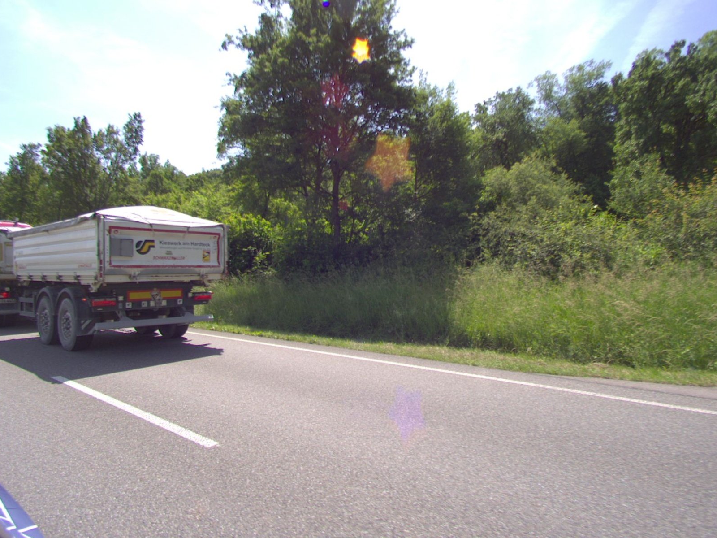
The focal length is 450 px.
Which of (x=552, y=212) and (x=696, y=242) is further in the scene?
(x=552, y=212)

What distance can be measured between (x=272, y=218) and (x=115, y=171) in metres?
47.6

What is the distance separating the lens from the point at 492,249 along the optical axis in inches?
587

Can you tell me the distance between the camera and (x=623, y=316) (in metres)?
9.52

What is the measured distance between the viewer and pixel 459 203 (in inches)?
646

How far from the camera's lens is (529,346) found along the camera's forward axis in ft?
31.7

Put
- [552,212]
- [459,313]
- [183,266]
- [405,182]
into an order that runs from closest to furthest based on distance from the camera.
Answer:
[183,266] → [459,313] → [552,212] → [405,182]

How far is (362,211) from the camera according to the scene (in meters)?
19.7

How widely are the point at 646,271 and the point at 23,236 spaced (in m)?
14.4

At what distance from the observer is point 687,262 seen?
10921 mm

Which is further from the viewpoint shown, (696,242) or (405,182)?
(405,182)

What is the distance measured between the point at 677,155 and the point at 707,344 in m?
28.1

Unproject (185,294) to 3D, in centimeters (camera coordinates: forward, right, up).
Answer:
(735, -287, -41)

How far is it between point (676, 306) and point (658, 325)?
821 mm

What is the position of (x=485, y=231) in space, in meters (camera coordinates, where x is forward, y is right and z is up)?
(15.50, 4.38, 1.27)

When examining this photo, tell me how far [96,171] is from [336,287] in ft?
155

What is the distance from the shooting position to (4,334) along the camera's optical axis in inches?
444

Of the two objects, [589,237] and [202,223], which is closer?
[202,223]

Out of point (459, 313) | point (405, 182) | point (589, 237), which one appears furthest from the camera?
point (405, 182)

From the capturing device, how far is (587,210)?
572 inches

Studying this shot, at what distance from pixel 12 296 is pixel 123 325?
6.25m

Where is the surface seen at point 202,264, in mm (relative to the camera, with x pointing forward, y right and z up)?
(7038, -2471, 64)

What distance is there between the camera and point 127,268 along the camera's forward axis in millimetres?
6872
